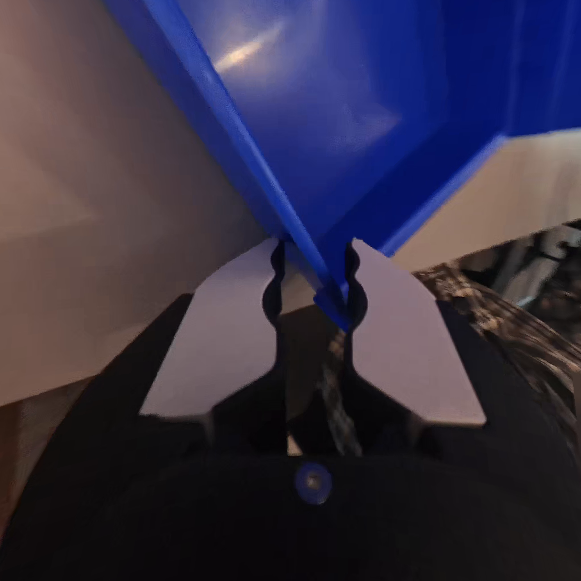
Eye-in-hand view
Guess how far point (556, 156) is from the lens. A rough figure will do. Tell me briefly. Depth: 0.40 meters.
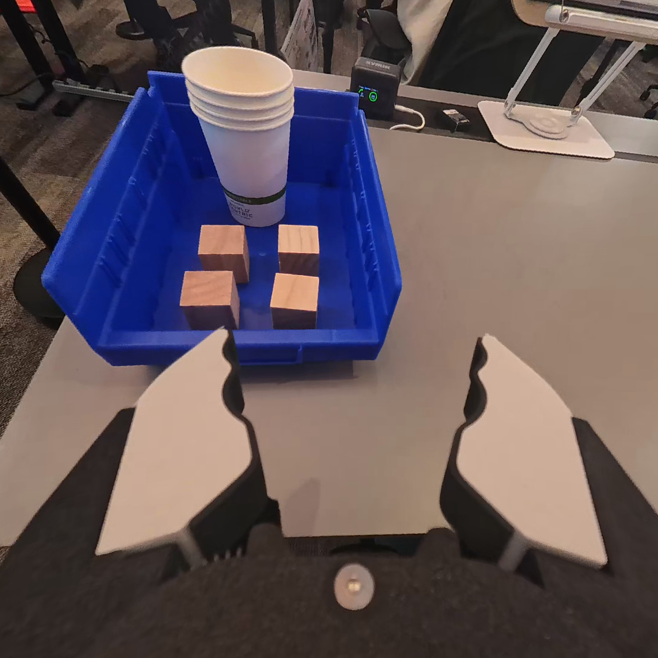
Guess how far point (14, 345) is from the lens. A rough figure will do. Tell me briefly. Depth: 1.15 meters.
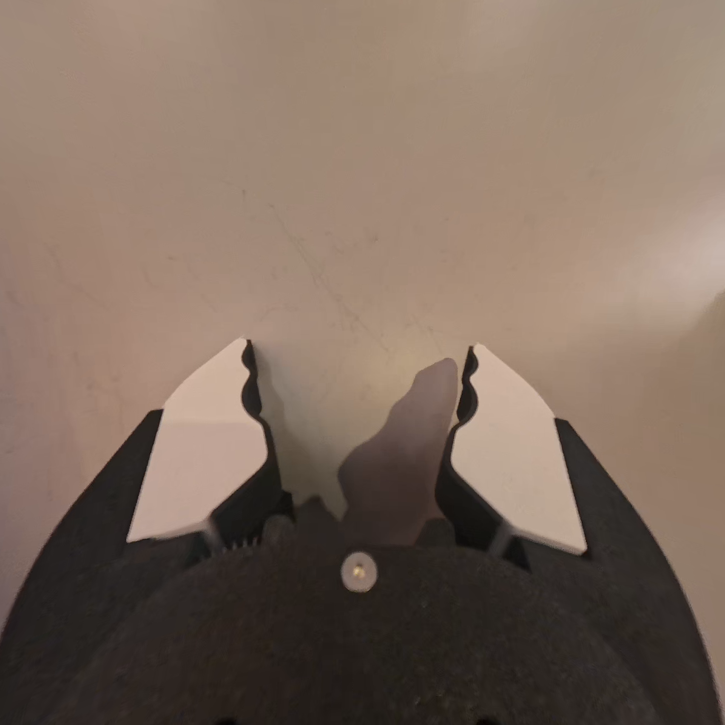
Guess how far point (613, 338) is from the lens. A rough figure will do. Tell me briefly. Depth: 0.17 meters.
